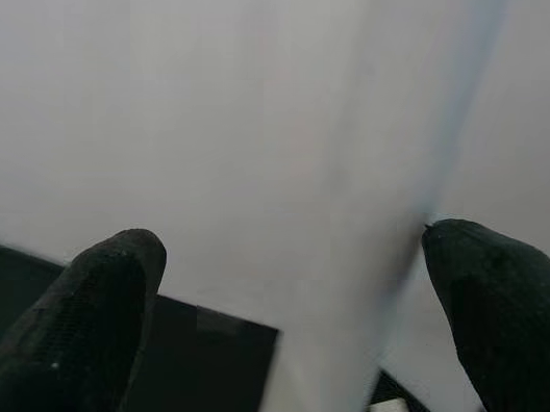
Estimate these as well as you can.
Question: Check which of point [284, 16] and point [482, 312] is farther from the camera.
Answer: point [284, 16]

Question: What's the as-the-crow-flies distance from point [548, 381] to point [494, 252]?
Answer: 22 mm

Question: Range to point [548, 381]?
Answer: 62 mm

Question: How far back from the lens is point [142, 168]?
Answer: 435 mm

